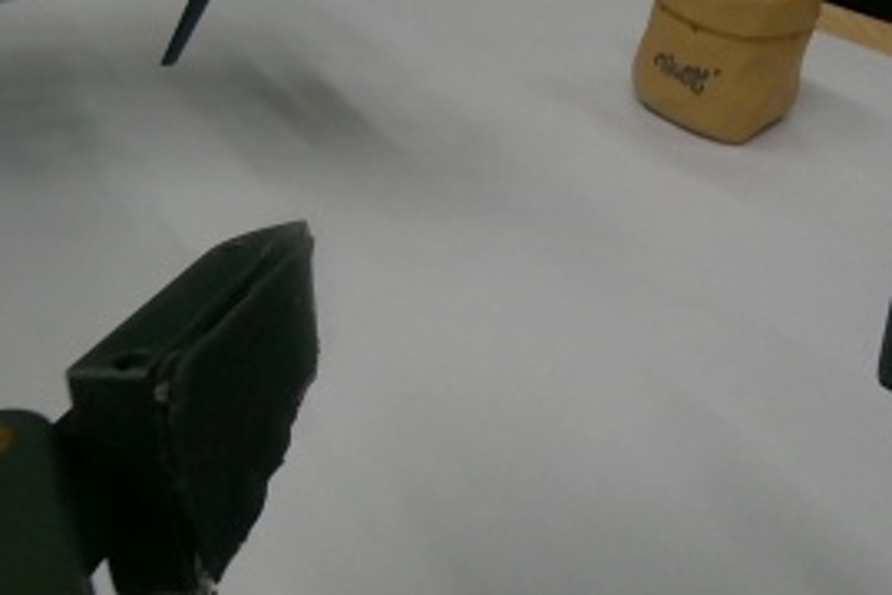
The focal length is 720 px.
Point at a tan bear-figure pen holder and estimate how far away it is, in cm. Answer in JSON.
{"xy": [715, 71], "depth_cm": 34.1}
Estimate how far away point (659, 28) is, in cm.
35.7
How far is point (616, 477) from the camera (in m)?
0.22
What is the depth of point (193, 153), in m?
0.36
